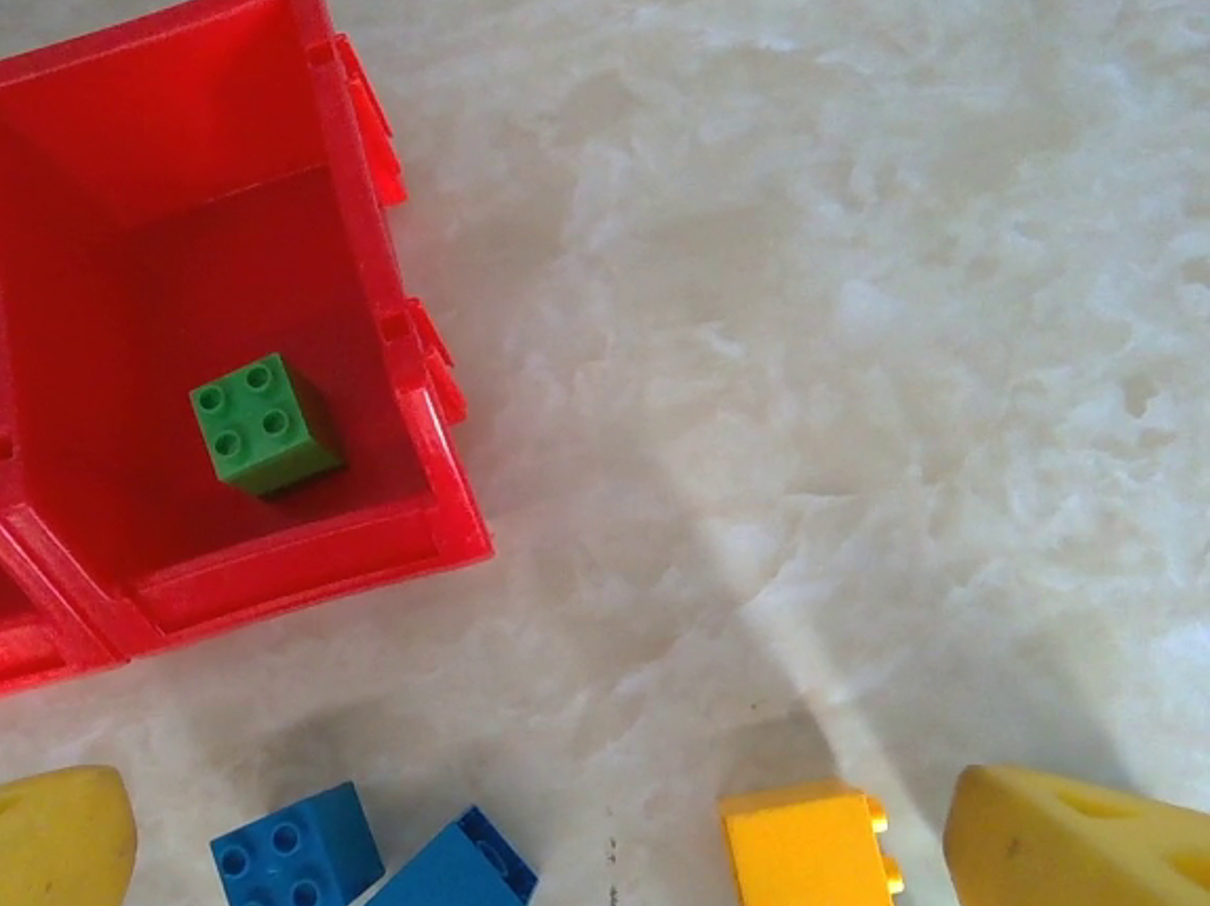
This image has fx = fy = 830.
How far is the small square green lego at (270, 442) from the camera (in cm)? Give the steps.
True span ≈ 4.0 cm
Edges: (243, 369), (287, 485)
Span in pixels = √((287 − 243)² + (485 − 369)²) = 124 px
Depth = focal length × true span ÷ span in pixels = 830 × 4.0 ÷ 124 = 26.8 cm
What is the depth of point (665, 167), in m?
0.303
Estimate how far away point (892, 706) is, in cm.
25.7
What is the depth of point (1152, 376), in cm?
26.8
